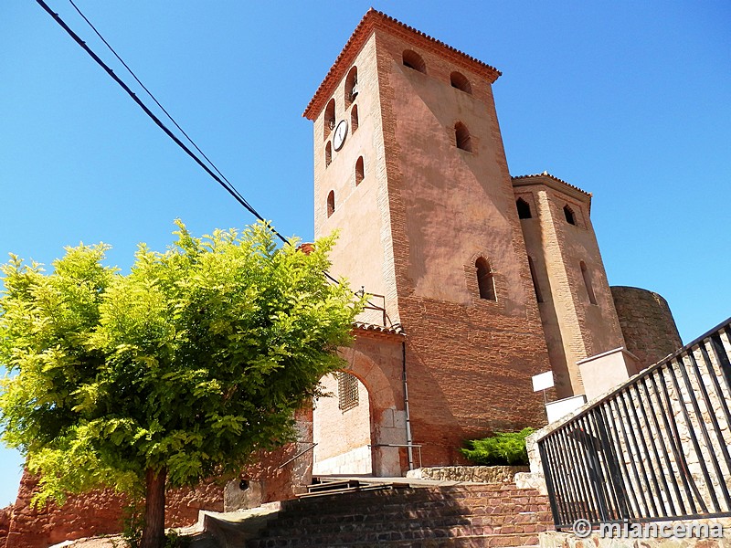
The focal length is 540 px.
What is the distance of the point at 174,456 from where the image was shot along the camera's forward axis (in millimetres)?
6562

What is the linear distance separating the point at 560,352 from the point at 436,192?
6.10 meters

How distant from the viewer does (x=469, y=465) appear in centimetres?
1252

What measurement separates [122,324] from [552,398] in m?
11.8

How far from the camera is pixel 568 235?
60.1ft

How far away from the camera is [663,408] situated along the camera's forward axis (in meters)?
3.95

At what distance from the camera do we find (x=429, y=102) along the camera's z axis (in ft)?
58.9

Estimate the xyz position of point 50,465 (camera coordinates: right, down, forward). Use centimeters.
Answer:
(-378, 230, 649)

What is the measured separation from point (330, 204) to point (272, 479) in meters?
11.1

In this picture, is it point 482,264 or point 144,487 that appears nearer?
point 144,487

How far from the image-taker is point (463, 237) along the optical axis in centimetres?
1614

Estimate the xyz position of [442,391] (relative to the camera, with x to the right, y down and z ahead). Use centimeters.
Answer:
(189, 288, 1327)

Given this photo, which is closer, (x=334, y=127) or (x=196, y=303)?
(x=196, y=303)

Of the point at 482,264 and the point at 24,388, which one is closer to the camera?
the point at 24,388

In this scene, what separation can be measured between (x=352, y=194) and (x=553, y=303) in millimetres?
7268

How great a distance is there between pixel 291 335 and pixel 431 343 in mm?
6978

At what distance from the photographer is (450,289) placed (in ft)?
49.1

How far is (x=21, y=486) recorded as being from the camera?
8.90 meters

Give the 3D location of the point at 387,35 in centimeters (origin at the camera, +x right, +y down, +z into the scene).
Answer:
(75, -804, 1820)

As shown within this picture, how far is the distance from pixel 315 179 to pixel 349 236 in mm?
4500

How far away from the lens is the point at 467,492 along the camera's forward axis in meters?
8.66

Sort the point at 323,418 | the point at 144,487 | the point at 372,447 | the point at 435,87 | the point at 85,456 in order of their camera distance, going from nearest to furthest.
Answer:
the point at 85,456, the point at 144,487, the point at 372,447, the point at 323,418, the point at 435,87

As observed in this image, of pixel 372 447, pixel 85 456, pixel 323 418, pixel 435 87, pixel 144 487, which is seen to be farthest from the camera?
pixel 435 87
